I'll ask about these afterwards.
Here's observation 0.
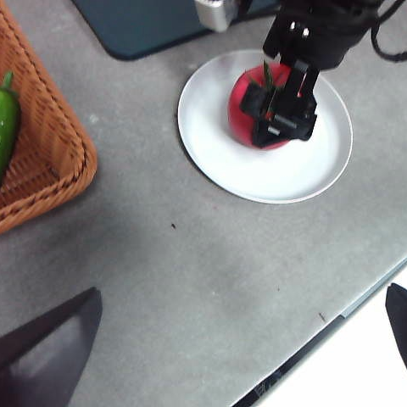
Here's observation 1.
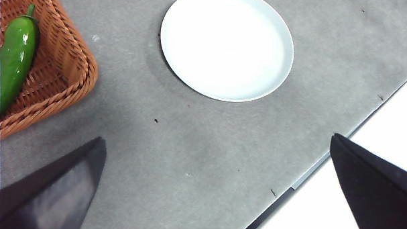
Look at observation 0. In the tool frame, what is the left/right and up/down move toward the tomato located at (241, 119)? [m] left: 0.005 / up: 0.019
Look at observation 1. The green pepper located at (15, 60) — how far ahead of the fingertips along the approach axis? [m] 0.201
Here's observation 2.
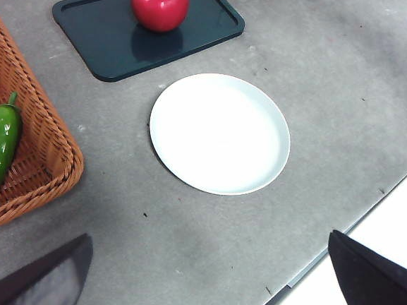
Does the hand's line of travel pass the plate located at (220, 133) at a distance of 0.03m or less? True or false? false
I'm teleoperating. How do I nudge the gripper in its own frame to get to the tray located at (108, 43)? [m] left: 0.149 / up: 0.071 / forward: 0.388
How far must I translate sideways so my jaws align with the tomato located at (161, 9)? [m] left: 0.072
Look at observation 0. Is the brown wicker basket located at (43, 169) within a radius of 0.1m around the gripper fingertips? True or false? false
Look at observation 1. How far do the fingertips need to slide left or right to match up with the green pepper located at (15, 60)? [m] left: 0.217
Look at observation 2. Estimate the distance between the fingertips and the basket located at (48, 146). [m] 0.274
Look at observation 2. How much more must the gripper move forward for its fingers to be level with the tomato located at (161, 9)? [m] 0.392
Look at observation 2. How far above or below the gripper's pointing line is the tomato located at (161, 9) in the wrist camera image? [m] up: 0.115
